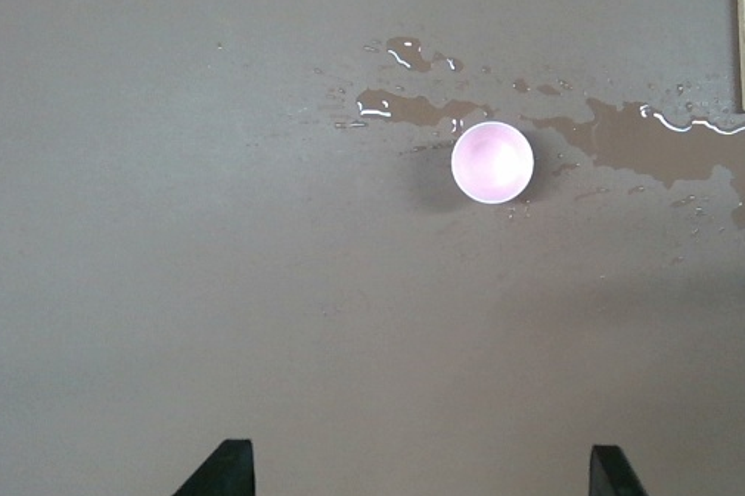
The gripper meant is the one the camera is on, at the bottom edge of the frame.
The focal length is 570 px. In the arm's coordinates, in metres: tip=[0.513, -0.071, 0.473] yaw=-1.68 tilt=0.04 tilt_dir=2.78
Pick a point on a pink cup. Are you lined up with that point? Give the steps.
Pink cup: at (491, 157)
Going straight down, the gripper lands at: (454, 261)
Gap right in the image ≈ 0.040 m
Gap up in the image ≈ 0.112 m
Image right, in the arm's axes = (cos(yaw), sin(yaw)) = (cos(-1.68), sin(-1.68)) = (-0.109, -0.994)
Image up, in the arm's axes = (-sin(yaw), cos(yaw)) = (0.994, -0.109)
Move = gap right × image right + gap up × image up = 0.040 × (-0.109, -0.994) + 0.112 × (0.994, -0.109) = (0.107, -0.052) m
New position = tip + move = (0.513, -0.071) + (0.107, -0.052) = (0.620, -0.123) m
Distance to move = √(0.107² + (-0.052)²) = 0.119 m
Lined up (within 0.02 m)? 0.119 ≥ 0.02, so no
